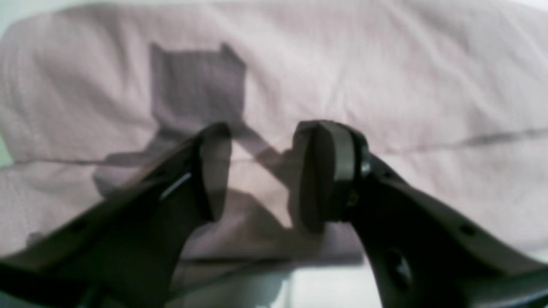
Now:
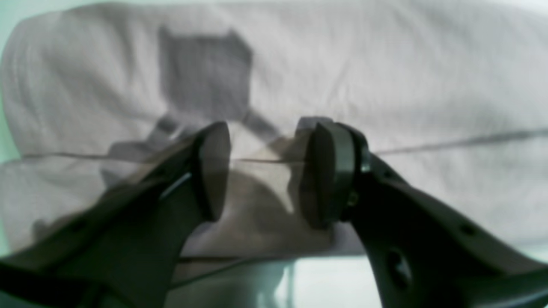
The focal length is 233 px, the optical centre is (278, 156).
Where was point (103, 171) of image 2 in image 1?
moved
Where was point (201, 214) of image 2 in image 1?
on the gripper
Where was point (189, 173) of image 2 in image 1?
on the gripper
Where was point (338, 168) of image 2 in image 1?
on the gripper
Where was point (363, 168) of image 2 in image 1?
on the gripper
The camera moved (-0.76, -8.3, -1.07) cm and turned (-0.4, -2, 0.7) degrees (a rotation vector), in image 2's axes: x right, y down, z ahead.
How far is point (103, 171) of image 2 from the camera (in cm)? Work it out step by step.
Same point in image 1: it moved, so can't triangulate
Estimated depth: about 11.1 cm
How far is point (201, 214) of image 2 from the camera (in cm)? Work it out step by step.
Same point in image 1: it moves with the camera, so can't triangulate
Estimated depth: about 9.2 cm
